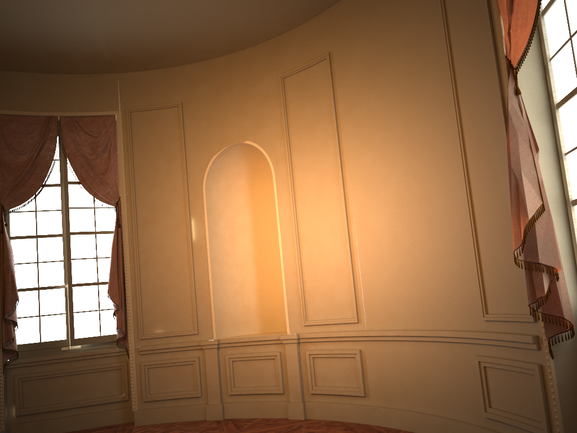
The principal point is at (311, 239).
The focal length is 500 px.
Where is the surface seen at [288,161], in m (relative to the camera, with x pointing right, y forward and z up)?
(-0.26, 5.54, 0.87)

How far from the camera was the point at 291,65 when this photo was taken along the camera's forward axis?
5.61 metres

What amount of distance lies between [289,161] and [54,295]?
3.22m

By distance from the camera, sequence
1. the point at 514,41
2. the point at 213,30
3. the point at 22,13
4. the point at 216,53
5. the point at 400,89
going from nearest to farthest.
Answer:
the point at 514,41, the point at 400,89, the point at 22,13, the point at 213,30, the point at 216,53

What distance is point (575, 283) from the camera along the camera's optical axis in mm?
3072

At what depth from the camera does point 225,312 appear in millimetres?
5979

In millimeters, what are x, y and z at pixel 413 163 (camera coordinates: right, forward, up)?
(894, 4368, 662)

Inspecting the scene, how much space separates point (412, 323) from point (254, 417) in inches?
88.2

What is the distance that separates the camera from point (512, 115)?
311cm

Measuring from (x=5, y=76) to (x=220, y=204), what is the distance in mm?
2912

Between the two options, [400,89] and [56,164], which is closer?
[400,89]

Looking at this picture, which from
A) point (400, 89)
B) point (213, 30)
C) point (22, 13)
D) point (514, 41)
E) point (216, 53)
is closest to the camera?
point (514, 41)

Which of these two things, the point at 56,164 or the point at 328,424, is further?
the point at 56,164

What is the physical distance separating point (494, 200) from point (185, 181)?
149 inches

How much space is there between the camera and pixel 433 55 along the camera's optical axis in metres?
4.10

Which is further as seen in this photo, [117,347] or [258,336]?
[117,347]

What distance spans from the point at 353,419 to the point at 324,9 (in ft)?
13.9

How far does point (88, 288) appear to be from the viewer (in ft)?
19.6

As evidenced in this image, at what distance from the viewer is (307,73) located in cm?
546

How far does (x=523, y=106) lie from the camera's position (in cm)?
314

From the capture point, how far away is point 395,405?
15.1ft

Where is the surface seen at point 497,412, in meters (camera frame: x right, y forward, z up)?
(1.33, 3.57, -1.24)

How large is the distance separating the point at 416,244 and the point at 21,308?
4.61m
